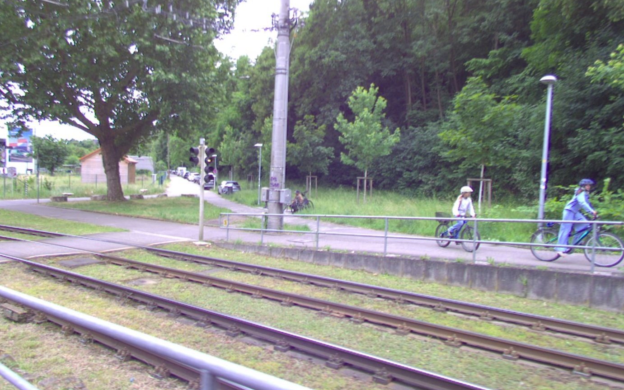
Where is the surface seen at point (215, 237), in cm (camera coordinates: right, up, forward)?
(-325, -140, 1491)

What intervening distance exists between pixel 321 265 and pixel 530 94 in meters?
24.3

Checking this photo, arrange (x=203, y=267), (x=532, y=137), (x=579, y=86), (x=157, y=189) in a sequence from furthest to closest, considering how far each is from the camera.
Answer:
(x=157, y=189), (x=532, y=137), (x=579, y=86), (x=203, y=267)

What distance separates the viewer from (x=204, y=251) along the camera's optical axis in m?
12.9

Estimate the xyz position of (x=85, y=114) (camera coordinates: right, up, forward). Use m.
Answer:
(-13.71, 4.76, 26.35)

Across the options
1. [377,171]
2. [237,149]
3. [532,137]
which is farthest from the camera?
[237,149]

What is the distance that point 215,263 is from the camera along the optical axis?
1121 centimetres

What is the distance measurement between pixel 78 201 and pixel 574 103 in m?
29.9

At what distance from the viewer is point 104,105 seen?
28030 mm

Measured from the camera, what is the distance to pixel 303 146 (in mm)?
31103

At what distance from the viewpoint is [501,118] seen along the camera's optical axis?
1599cm

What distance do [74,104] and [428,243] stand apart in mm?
21346

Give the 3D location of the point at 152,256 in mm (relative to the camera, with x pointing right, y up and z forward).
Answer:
(-4408, -1648, 12087)

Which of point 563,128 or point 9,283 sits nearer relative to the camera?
point 9,283

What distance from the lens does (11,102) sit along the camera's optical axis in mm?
28369

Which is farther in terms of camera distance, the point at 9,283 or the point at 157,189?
the point at 157,189

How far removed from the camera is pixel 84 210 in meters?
24.6

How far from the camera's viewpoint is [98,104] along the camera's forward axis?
1097 inches

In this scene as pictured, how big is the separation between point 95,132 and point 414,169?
2275cm

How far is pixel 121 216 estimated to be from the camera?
858 inches

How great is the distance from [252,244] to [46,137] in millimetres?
77245

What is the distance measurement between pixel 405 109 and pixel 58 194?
31890 mm

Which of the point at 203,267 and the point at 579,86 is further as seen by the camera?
the point at 579,86
